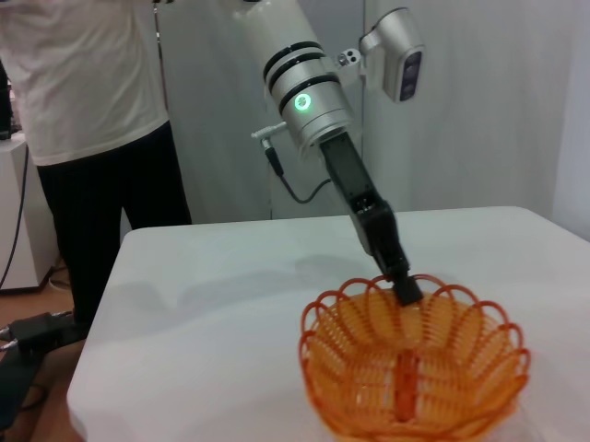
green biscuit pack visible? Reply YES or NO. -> NO
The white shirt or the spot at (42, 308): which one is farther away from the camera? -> spot at (42, 308)
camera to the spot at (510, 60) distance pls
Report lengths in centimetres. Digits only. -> 114.5
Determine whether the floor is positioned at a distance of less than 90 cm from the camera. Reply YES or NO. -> NO
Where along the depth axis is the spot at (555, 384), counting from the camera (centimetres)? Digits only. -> 45.1
